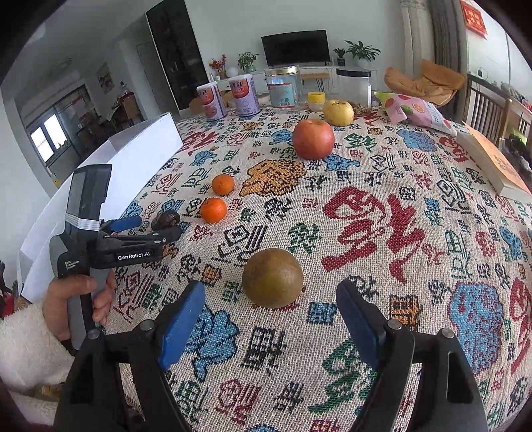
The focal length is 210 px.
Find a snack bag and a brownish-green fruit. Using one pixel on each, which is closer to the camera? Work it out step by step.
Snack bag: pixel (399, 107), depth ≈ 32.1 cm
Brownish-green fruit: pixel (272, 278), depth ≈ 15.2 cm
Compare the depths: 15.2 < 32.1
Closer to the camera: brownish-green fruit
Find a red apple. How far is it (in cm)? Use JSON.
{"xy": [313, 138], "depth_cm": 26.9}
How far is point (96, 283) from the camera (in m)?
0.155
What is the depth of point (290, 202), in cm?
24.9
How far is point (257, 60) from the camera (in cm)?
217.2
